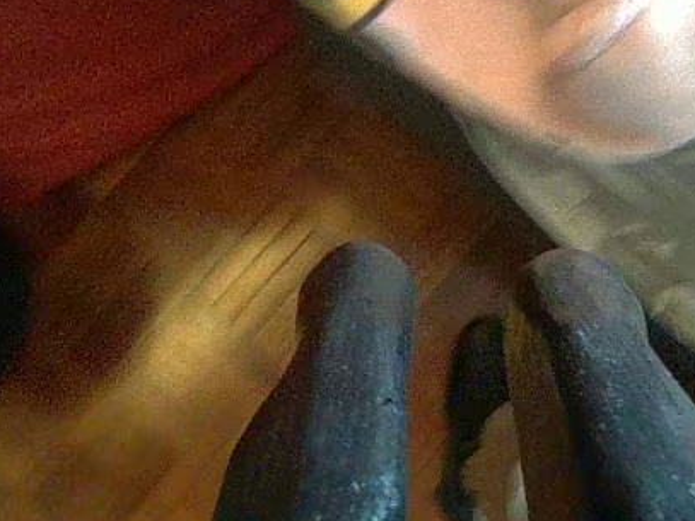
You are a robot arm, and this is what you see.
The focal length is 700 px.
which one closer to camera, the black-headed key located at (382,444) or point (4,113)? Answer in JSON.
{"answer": null}
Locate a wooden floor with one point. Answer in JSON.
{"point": [116, 441]}
